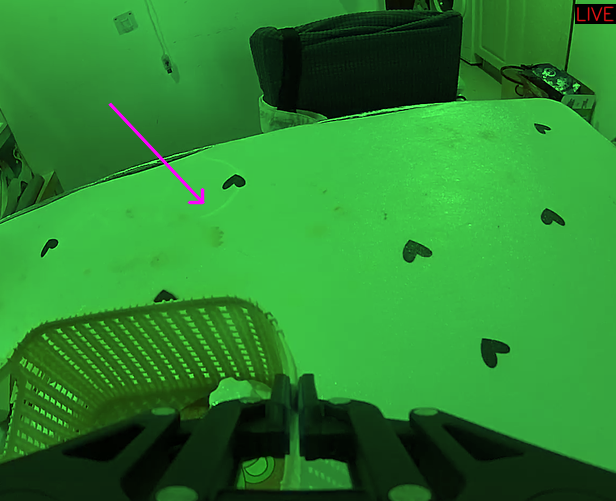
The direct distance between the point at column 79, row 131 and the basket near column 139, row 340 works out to 1.05 meters.
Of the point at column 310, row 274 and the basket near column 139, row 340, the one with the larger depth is the point at column 310, row 274.
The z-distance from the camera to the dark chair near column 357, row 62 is 0.61 meters.
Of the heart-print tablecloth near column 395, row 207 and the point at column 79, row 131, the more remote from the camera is the point at column 79, row 131.
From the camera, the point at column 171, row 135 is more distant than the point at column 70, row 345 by 0.86 meters.
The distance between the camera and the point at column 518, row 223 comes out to 0.35 meters.
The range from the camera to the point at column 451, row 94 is 0.68 meters.
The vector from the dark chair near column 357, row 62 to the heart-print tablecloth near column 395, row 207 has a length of 0.35 meters.
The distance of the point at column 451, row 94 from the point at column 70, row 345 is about 0.72 meters.
